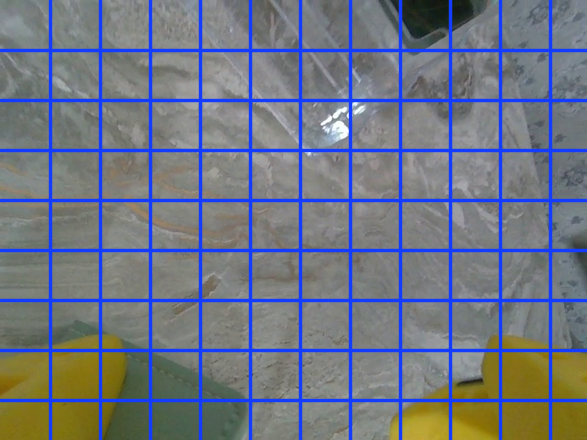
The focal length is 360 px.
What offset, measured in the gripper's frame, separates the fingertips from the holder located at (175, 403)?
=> It's 0.052 m to the left, 0.060 m down and 0.030 m forward.
